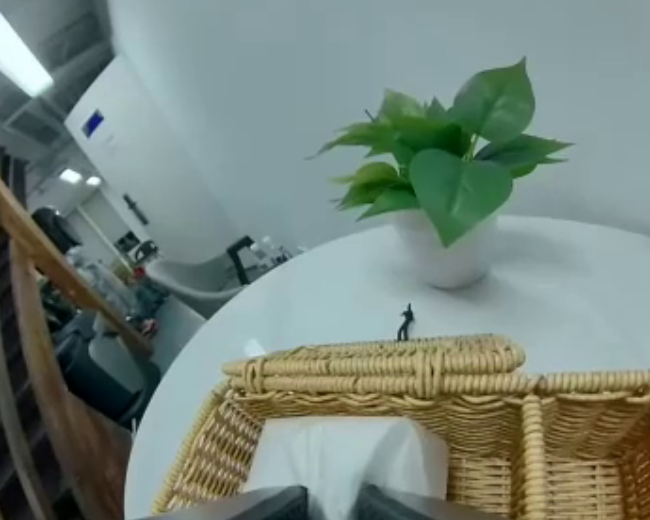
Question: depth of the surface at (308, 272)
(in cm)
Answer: 44.9 cm

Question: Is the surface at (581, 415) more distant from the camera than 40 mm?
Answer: yes

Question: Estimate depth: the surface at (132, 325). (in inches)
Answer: 110.8 in

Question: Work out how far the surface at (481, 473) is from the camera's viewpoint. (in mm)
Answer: 129 mm

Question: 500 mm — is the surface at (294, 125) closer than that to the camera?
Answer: no

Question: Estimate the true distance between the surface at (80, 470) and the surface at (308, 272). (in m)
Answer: 1.432 m

